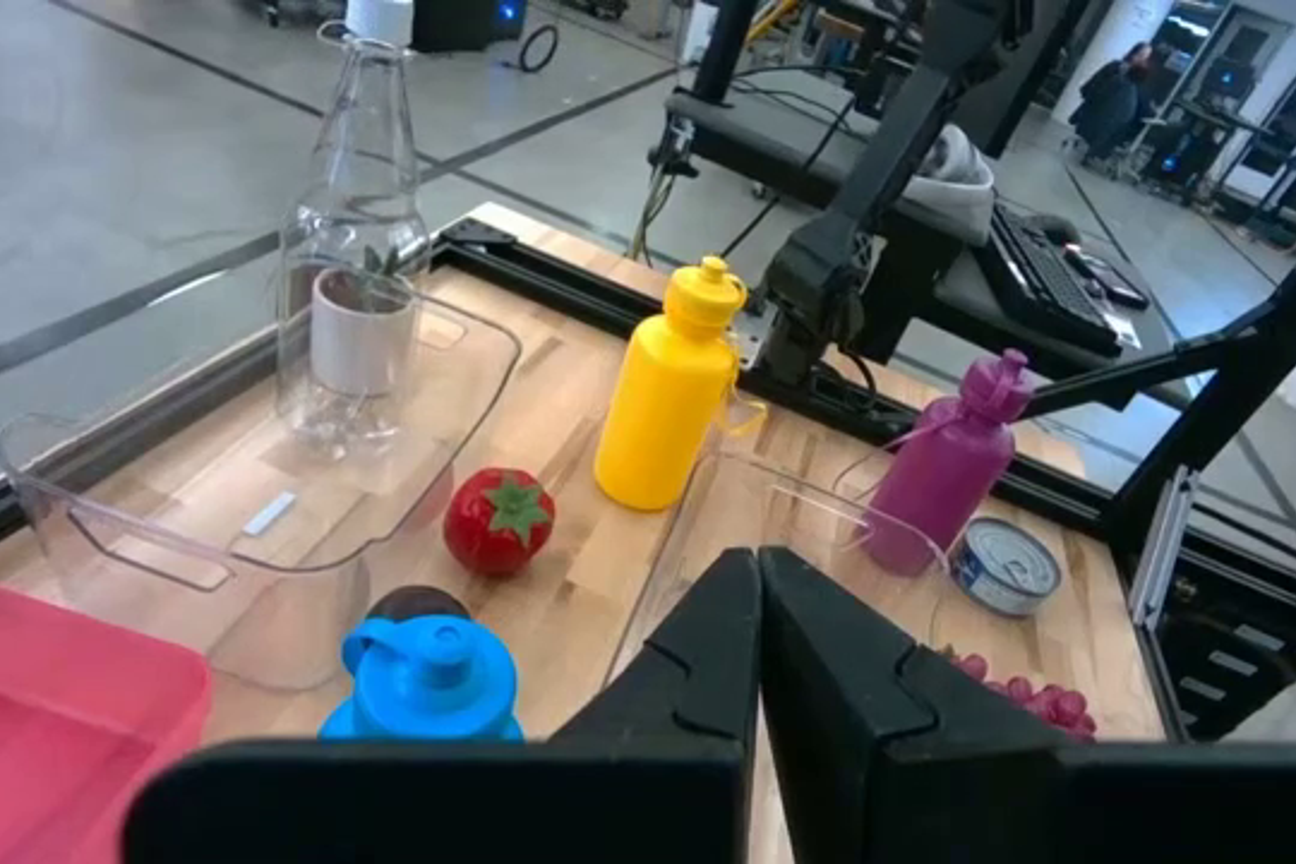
Which one is less deep in the scene, the blue bottle or the cap at (x=706, y=289)? Answer in a sentence.
Answer:
Measured from the camera, the closer of the blue bottle and the cap at (x=706, y=289) is the blue bottle.
From this photo, how wide is the cap at (x=706, y=289), in cm? Answer in a sentence.
Answer:
To grasp the cap at (x=706, y=289), the gripper must open about 4.7 centimetres.
